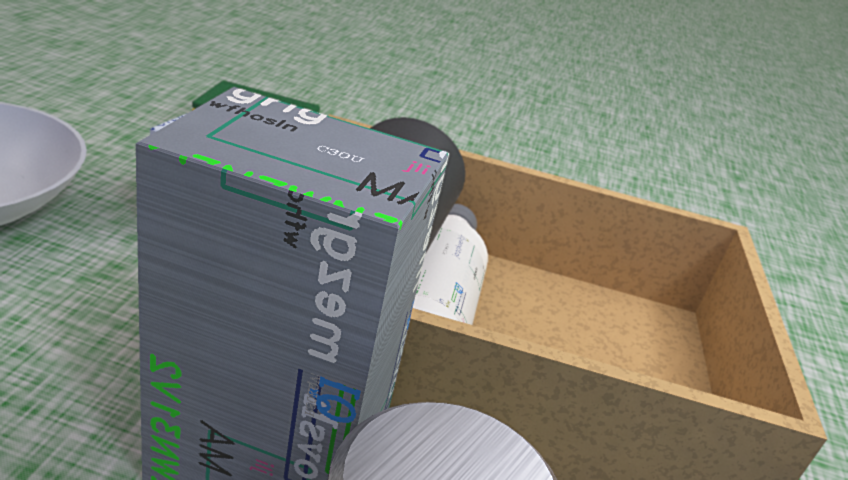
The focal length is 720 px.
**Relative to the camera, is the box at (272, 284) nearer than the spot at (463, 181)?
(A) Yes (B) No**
(A) Yes

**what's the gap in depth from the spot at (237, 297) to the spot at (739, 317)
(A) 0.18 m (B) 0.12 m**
(A) 0.18 m

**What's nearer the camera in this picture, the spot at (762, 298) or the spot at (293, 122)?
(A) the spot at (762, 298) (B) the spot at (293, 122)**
(B) the spot at (293, 122)

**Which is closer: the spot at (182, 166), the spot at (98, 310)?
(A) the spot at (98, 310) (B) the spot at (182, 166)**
(B) the spot at (182, 166)

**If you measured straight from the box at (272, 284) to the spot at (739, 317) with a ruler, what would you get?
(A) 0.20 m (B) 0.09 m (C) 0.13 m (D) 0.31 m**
(D) 0.31 m

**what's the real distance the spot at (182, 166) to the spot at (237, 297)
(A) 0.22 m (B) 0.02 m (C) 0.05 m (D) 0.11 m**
(C) 0.05 m

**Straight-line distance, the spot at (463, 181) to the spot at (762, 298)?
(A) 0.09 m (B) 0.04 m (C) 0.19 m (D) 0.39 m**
(C) 0.19 m

